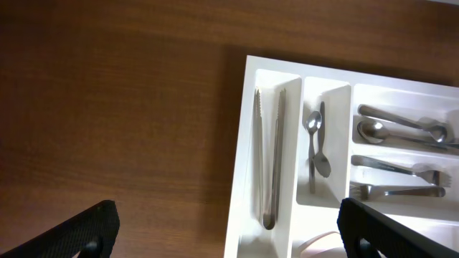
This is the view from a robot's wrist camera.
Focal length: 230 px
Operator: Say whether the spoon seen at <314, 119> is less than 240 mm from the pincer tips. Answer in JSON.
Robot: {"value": false}
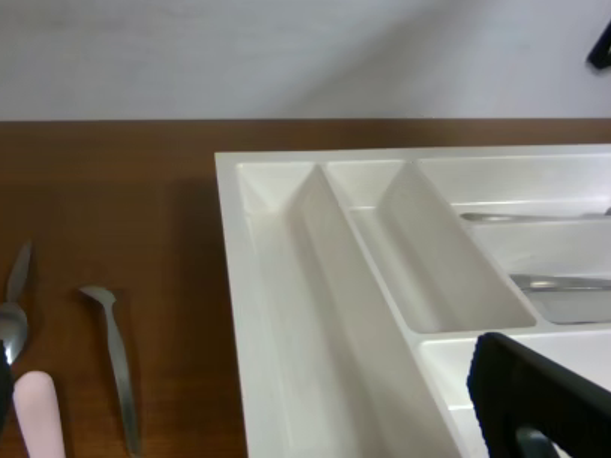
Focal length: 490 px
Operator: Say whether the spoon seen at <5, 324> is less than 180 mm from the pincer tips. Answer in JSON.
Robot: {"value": false}
